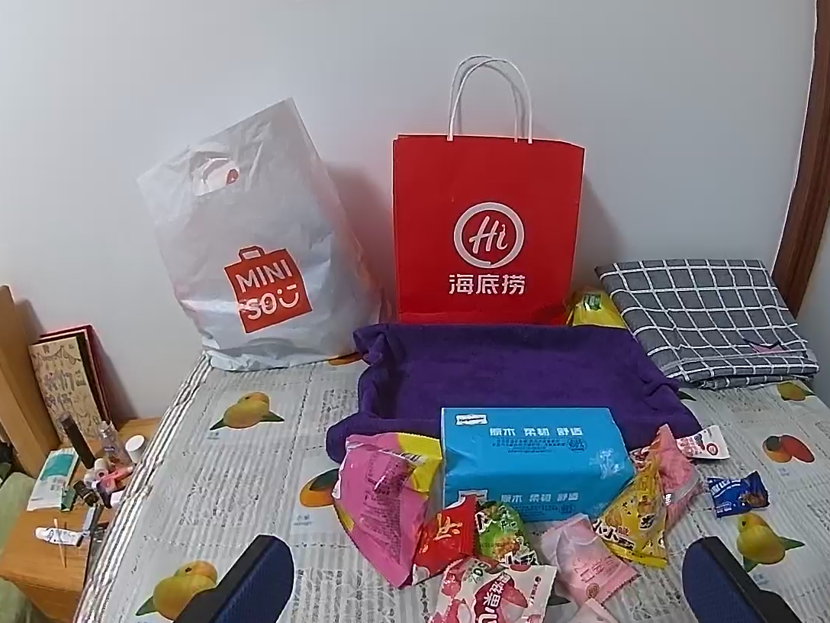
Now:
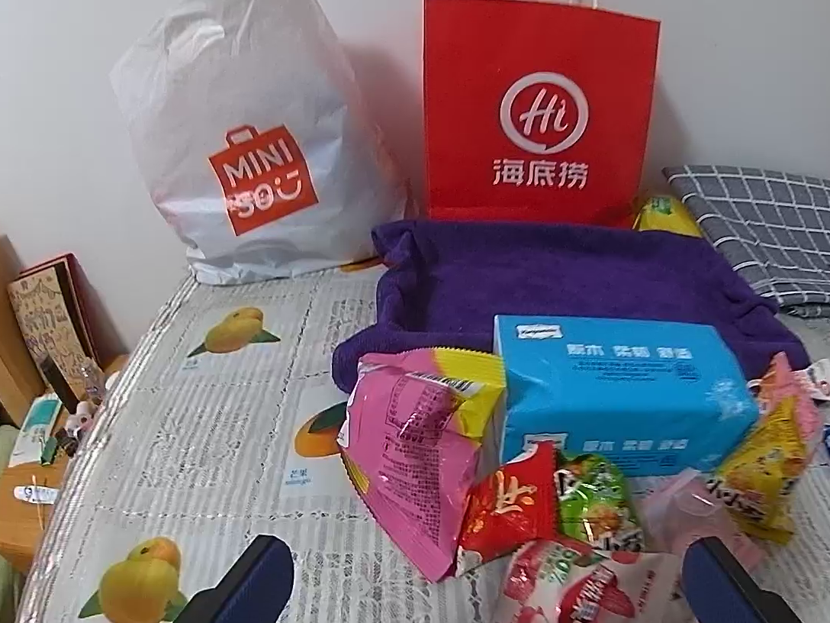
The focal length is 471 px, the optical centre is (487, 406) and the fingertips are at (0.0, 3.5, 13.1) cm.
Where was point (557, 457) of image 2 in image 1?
[477, 504]
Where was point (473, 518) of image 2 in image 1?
[422, 544]
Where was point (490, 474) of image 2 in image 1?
[434, 516]
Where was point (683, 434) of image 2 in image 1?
[575, 489]
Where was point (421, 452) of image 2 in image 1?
[388, 501]
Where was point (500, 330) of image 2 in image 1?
[444, 419]
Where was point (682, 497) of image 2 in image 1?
[570, 532]
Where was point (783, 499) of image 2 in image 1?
[647, 532]
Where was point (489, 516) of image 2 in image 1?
[431, 542]
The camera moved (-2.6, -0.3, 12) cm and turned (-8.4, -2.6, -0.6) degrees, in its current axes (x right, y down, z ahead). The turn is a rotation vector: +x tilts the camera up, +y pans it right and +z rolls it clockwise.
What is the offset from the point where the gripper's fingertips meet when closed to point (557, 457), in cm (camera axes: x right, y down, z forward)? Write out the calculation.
Match in image 1: (477, 504)
Lens distortion: small
Corrected for the turn = (477, 504) rotated by (8.4, 2.6, 0.6) degrees = (498, 434)
Shift in x = 498 - 557 = -59 px
Pixels from centre = 498 - 487 = 11 px
Depth = (focal length * move right - pixels from centre * move ahead) / shift = (471 * (-2.6) - 11 * 12) / (-59) = (-1224.6 - 132) / (-59) = -1356.6 / (-59) = 23.0 cm
Right of the camera = (x - centre x) * depth / focal length = (557 - 487) * 23.0 / 471 = 3.4 cm
Down from the camera = (y - centre y) * depth / focal length = (457 - 406) * 23.0 / 471 = 2.5 cm
From the fingertips = (right, down, depth) - fingertips = (3.4, 2.5, 23.0) - (0.0, 3.5, 13.1) = (3.4, -1.0, 9.9) cm
Between the fingers? no
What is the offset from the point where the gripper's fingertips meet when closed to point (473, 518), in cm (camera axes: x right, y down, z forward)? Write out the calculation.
Match in image 1: (422, 544)
Lens distortion: too large to triangulate
Estimated depth ≈ 21.9 cm
Right of the camera = (x - centre x) * depth / focal length = (473 - 487) * 21.9 / 471 = -0.7 cm
Down from the camera = (y - centre y) * depth / focal length = (518 - 406) * 21.9 / 471 = 5.2 cm
From the fingertips = (right, down, depth) - fingertips = (-0.7, 5.2, 21.9) - (0.0, 3.5, 13.1) = (-0.7, 1.7, 8.8) cm
Between the fingers? no
